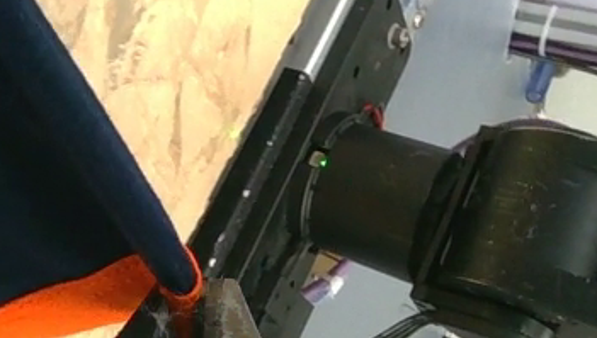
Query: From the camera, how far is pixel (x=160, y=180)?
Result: Its depth is about 26.0 centimeters.
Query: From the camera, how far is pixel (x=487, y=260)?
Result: Its depth is about 27.6 centimeters.
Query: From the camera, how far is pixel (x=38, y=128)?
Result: Its depth is about 15.9 centimeters.
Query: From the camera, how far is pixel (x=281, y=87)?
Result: Its depth is about 32.5 centimeters.
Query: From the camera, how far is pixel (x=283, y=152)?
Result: Its depth is about 32.6 centimeters.
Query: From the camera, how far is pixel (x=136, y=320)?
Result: Its depth is about 11.5 centimeters.
